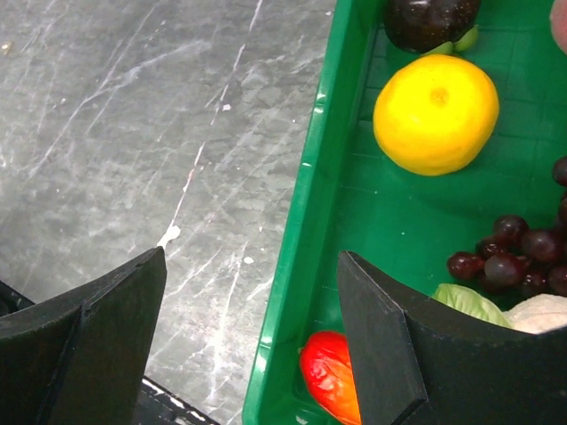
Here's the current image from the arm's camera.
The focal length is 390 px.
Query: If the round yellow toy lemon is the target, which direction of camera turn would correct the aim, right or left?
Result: right
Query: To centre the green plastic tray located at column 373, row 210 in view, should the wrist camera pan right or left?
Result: right
